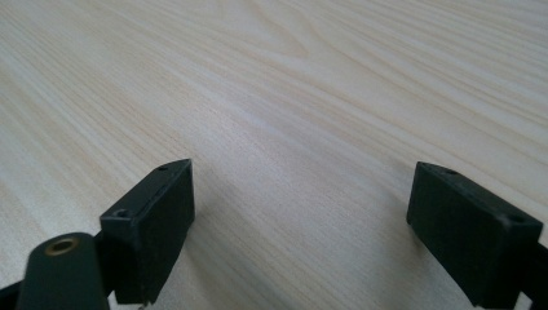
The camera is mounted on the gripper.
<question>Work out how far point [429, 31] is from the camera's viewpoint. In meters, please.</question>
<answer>About 0.153 meters.</answer>
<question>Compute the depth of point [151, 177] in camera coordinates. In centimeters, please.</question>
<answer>About 7.5 centimeters.</answer>
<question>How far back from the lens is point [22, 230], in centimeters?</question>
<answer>About 10.1 centimeters.</answer>
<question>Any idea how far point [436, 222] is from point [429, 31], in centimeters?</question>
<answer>About 12.3 centimeters.</answer>
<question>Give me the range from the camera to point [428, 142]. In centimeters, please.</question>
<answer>About 11.8 centimeters.</answer>
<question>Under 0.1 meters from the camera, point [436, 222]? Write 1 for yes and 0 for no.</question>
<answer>1</answer>
